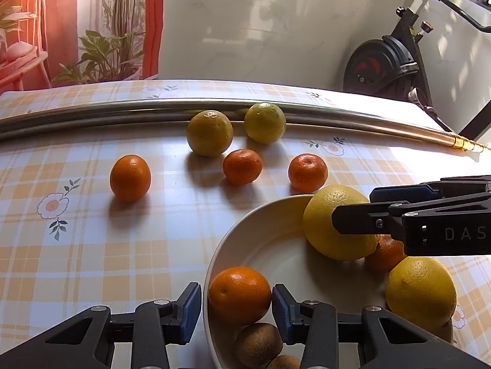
Which is more compact in actual size, the big yellow-green fruit at (208, 130) or the orange at (240, 292)?
=> orange
How must the brown kiwi at (259, 343) translate in the camera frame (left/right, up/down, forward/back) to arrive where the orange at (240, 292) is? [centimetres] Roughly is fine. Use signs: + is right and down and forward.
=> [-1, -3, 0]
The bowl at (268, 241) is fixed in place. Closer to the camera or farther from it: which way does the brown kiwi have to go to reach it?
=> farther
If the robot picked up the big yellow-green fruit at (208, 130), which way would it have to carry it in the image to reach the orange at (240, 292), down or up?
=> down
Looking at the orange at (240, 292), would the big yellow-green fruit at (208, 130) have to come closer to the camera or go farther from it to end up there?
=> closer
Relative to the photo, should the big yellow-green fruit at (208, 130) be pushed down or up so it arrives at the bowl at (268, 241)?
=> down
